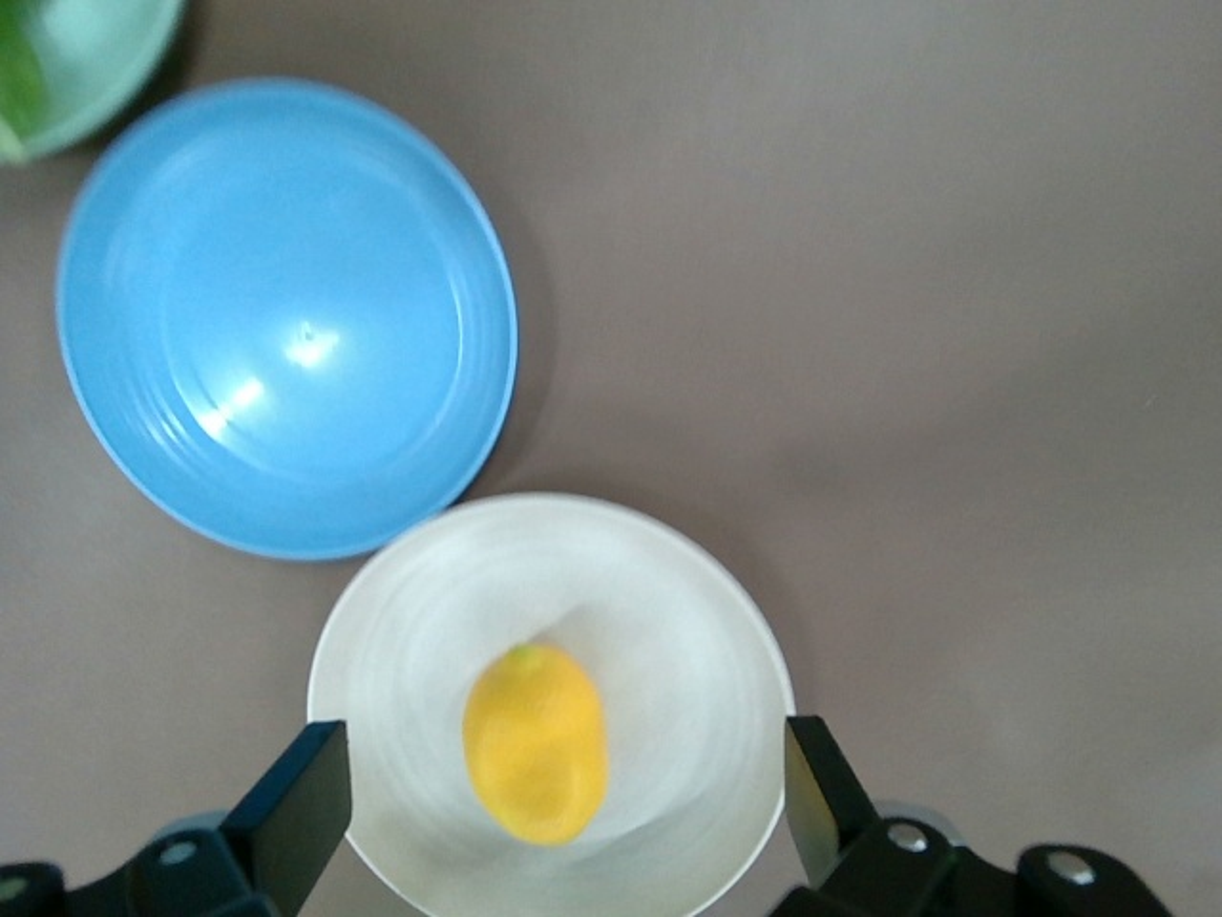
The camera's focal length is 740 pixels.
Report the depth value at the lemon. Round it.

The depth is 30 centimeters.

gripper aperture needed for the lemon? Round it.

Maybe 6 centimeters.

